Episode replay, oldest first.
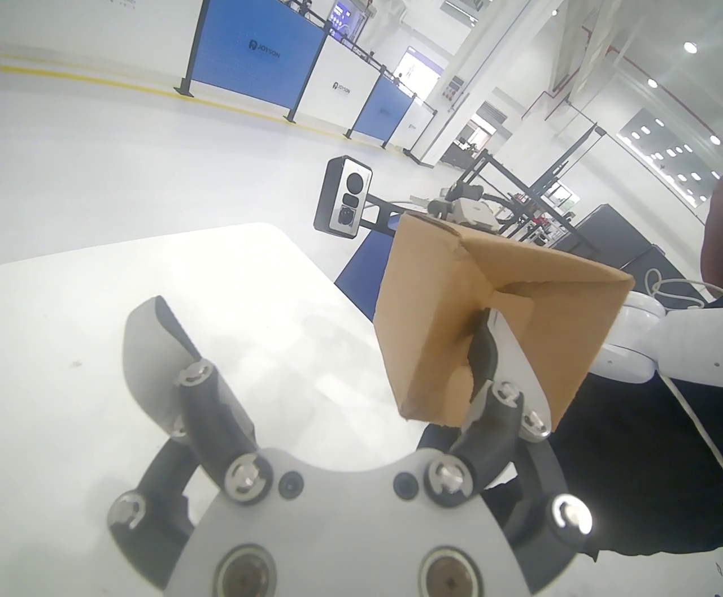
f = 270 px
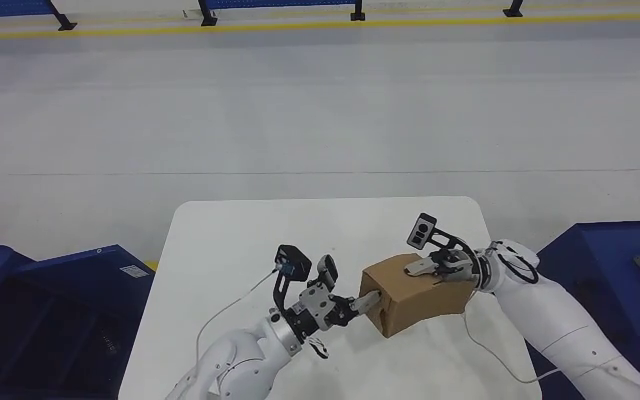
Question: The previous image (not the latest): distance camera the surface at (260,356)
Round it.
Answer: About 44 cm.

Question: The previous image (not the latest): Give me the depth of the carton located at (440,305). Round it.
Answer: About 13 cm.

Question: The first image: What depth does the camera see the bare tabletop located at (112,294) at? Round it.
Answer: About 37 cm.

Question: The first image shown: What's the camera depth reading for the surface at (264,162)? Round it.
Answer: About 249 cm.

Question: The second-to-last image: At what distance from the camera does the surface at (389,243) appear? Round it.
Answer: About 69 cm.

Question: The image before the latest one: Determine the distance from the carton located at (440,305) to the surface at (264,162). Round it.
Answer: About 281 cm.

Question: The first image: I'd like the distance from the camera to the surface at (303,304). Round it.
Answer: About 57 cm.

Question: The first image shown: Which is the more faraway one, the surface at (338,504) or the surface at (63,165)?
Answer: The surface at (63,165).

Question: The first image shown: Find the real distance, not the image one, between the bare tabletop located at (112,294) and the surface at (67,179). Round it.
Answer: About 154 cm.

